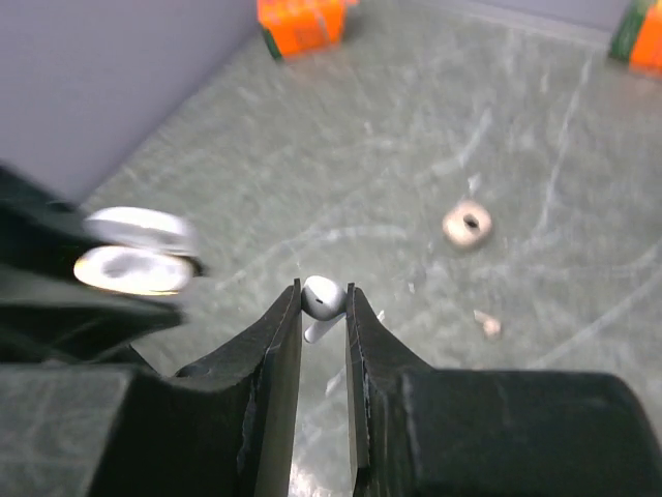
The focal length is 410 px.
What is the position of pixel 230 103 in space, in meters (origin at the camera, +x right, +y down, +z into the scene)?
(-0.183, -0.241, 0.683)

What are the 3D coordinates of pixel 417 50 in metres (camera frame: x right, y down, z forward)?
(0.126, -0.313, 0.647)

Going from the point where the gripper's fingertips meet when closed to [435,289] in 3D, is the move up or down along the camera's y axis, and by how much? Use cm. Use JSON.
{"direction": "down", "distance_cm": 3.0}

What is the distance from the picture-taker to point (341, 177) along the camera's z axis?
561 mm

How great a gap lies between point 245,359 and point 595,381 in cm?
6.4

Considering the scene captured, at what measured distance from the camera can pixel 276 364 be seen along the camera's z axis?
80mm

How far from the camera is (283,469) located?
3.59 inches

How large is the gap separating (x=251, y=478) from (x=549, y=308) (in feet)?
1.409

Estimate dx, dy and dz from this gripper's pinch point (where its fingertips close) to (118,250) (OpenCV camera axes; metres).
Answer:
(-0.108, -0.017, 0.058)

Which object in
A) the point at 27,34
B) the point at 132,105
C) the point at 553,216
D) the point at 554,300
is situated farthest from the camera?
the point at 132,105

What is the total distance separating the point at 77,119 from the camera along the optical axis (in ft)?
2.022

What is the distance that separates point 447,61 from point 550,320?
1.367 ft

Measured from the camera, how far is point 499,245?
1.537ft

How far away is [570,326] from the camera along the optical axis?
1.353 ft

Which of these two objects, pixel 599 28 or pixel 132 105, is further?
pixel 132 105

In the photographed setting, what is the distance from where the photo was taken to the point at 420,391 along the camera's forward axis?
32 millimetres

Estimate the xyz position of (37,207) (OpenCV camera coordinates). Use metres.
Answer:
(-0.159, -0.020, 0.213)

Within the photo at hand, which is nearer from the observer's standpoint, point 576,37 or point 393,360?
point 393,360

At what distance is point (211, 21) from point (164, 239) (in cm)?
66.0

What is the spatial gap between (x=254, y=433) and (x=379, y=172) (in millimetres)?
512

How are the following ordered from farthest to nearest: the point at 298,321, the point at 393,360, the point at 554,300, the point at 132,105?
the point at 132,105 → the point at 554,300 → the point at 298,321 → the point at 393,360

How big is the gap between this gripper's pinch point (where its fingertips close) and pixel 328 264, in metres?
0.355

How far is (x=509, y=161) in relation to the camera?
517 mm

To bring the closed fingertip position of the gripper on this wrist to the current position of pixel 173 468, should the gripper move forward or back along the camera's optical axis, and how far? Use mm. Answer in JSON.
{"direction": "back", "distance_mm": 109}

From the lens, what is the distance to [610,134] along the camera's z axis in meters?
0.505

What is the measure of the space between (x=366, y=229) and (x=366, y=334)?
422mm

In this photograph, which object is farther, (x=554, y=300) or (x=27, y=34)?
(x=27, y=34)
